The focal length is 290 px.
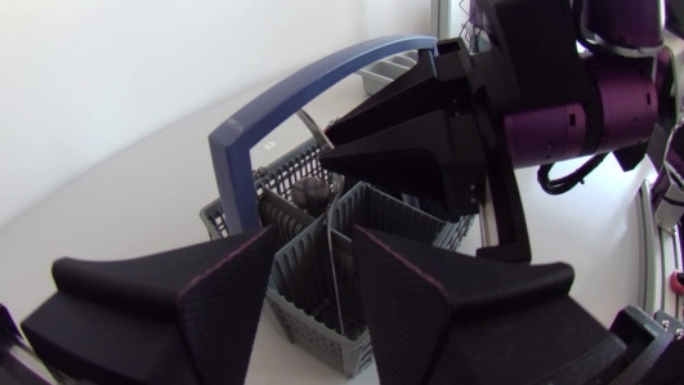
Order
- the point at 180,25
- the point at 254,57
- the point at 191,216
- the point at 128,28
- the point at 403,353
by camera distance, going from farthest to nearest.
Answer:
the point at 254,57 → the point at 180,25 → the point at 128,28 → the point at 191,216 → the point at 403,353

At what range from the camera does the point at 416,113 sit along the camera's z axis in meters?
0.16

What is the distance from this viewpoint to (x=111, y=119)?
0.46 m

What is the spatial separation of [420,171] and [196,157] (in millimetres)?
440

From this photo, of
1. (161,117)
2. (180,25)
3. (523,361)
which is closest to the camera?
(523,361)

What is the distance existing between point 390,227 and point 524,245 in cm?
13.5

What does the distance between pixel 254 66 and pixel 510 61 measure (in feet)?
2.32

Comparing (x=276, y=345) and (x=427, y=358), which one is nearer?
(x=427, y=358)

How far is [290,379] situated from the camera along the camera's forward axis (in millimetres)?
212

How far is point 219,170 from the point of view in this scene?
11.0cm

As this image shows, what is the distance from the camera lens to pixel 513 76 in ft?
0.33

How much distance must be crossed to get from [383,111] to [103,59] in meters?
0.58

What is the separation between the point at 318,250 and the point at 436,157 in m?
0.11

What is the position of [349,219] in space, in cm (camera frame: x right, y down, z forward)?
(0.6, 2.0, 21.6)

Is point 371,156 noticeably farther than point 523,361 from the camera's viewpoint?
Yes

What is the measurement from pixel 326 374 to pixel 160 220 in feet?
0.98

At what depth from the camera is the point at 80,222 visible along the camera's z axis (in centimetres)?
33.9

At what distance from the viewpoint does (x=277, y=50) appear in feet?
2.32

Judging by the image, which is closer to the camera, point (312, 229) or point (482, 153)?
point (482, 153)

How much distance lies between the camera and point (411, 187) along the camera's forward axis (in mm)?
141

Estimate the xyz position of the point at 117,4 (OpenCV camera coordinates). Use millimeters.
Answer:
(-435, -357, 353)

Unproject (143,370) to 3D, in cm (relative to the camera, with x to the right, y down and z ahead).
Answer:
(-2.6, 2.6, 2.8)

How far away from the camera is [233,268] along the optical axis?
2.83 inches
